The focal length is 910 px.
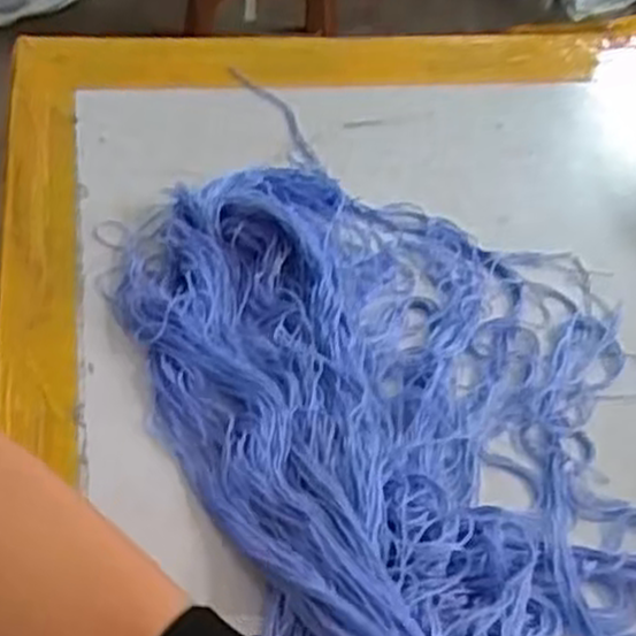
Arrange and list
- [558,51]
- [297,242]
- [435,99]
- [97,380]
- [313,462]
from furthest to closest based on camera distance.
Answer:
[558,51] → [435,99] → [297,242] → [97,380] → [313,462]

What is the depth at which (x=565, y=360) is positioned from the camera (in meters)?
0.555

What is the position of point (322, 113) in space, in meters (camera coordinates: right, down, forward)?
(0.001, -0.155, 0.722)

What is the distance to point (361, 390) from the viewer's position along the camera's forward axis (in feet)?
1.652

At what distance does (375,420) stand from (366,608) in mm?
126

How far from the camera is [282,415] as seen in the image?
18.87 inches

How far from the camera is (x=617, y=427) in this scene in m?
0.524

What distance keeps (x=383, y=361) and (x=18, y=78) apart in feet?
1.286

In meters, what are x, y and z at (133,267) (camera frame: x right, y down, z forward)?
(-0.115, -0.032, 0.565)

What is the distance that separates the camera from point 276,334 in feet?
1.731

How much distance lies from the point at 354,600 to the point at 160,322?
20.4cm

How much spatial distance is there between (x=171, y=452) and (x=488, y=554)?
16.3 cm

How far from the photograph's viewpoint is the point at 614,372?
557 millimetres

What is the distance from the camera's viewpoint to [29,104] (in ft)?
2.251

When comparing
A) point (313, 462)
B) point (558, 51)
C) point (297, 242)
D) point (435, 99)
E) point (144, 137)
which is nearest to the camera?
point (313, 462)

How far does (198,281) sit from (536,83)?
407 millimetres

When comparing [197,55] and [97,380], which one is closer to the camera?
[97,380]

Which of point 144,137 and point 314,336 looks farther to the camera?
point 144,137

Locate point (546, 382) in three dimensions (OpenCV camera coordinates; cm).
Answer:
(12.8, 3.8, 53.9)

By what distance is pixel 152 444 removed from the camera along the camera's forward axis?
1.553 feet

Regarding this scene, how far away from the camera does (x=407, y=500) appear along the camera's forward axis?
44.1 centimetres

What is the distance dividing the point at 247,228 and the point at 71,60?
0.262 meters

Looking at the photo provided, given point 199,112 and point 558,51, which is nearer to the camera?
point 199,112
